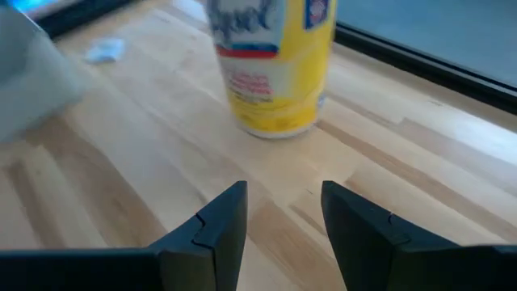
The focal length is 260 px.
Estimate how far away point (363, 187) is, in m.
0.24
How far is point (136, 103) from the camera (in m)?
0.33
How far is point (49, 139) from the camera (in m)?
0.31
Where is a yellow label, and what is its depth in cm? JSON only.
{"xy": [273, 35], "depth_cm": 17.9}
